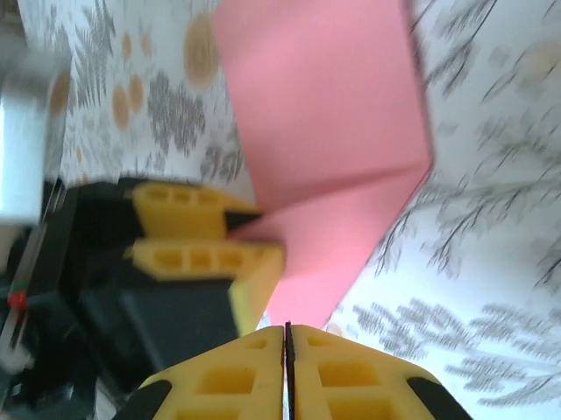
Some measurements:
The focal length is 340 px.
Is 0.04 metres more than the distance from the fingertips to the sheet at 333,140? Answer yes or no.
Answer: no
